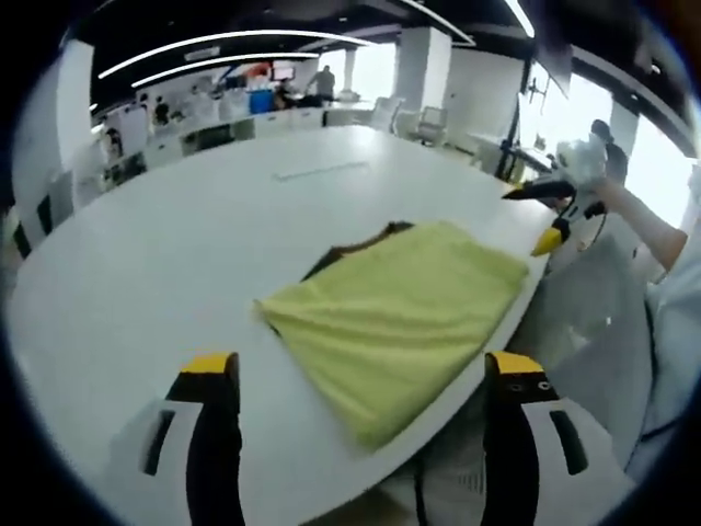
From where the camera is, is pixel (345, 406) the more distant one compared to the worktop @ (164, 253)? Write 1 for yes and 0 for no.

0

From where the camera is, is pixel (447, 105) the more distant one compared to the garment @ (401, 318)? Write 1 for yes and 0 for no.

1

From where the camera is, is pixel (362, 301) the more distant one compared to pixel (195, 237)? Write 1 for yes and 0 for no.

0

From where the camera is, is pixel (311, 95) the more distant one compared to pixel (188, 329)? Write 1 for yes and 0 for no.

1

